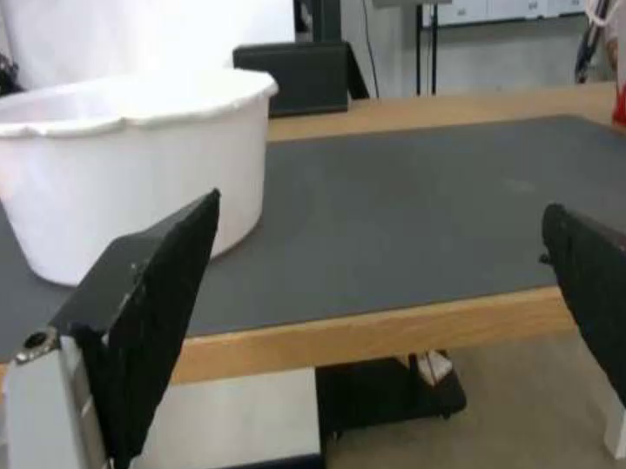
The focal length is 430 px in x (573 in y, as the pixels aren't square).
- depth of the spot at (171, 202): 30.8 centimeters
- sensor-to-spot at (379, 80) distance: 309.1 centimeters
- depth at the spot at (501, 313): 28.2 centimeters
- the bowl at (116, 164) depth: 28.5 centimeters
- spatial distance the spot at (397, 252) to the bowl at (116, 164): 20.8 centimeters
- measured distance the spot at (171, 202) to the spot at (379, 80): 296.7 centimeters
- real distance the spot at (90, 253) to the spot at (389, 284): 21.3 centimeters
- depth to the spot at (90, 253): 31.1 centimeters
